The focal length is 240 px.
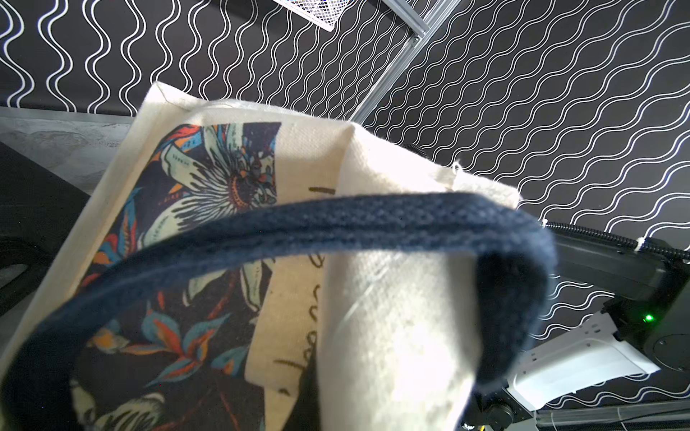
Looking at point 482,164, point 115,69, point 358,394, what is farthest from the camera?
point 482,164

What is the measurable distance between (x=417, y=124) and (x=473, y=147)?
181 millimetres

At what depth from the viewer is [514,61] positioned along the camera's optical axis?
608 mm

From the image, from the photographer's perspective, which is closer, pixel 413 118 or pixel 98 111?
pixel 98 111

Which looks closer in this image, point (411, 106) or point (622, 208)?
point (622, 208)

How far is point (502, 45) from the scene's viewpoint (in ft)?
2.042

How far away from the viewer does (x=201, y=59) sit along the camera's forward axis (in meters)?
0.444

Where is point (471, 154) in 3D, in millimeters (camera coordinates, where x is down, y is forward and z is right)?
(-138, 685, 372)

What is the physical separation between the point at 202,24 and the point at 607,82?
2.642ft

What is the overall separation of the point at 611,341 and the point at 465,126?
538 mm

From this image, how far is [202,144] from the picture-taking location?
0.418ft

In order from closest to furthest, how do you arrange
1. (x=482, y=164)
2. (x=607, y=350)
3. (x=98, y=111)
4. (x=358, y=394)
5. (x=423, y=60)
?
1. (x=358, y=394)
2. (x=607, y=350)
3. (x=98, y=111)
4. (x=482, y=164)
5. (x=423, y=60)

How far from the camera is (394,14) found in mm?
629

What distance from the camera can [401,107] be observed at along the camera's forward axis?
80.3 centimetres

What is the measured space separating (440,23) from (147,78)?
74.9cm

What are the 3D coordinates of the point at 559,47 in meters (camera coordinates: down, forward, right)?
(-0.342, 0.554, 0.505)

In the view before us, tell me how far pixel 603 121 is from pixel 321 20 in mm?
618

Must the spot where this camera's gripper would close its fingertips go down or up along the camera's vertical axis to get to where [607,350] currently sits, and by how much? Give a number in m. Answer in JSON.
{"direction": "down", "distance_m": 0.119}

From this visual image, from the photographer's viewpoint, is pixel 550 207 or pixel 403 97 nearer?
pixel 550 207

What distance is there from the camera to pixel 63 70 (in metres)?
0.349

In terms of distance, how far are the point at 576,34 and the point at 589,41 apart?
2.9 cm

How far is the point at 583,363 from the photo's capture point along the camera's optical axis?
320 mm

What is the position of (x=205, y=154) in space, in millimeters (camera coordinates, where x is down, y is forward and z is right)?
(-26, 126, -71)

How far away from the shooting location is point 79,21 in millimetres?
320

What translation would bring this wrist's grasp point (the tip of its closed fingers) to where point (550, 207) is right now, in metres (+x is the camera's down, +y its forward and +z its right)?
(-0.049, 0.486, 0.508)

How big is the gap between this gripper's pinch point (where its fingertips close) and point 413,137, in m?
0.774

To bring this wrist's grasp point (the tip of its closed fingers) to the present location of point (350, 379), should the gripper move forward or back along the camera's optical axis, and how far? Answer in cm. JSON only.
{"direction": "back", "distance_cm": 3.9}
